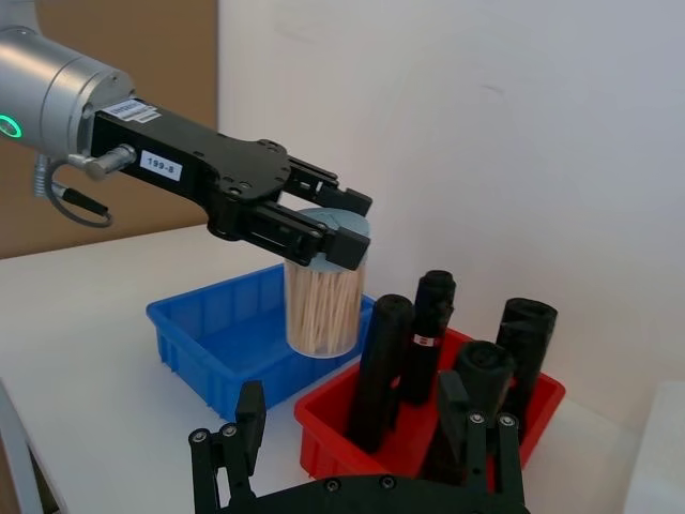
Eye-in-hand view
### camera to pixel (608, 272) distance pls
about 18.7 inches

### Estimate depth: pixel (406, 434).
about 17.6 inches

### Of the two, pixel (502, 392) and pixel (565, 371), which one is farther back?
pixel (565, 371)

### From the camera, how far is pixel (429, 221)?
about 24.3 inches

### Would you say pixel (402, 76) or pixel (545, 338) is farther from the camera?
pixel (402, 76)

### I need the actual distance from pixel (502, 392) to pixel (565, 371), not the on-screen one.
about 11.3 inches

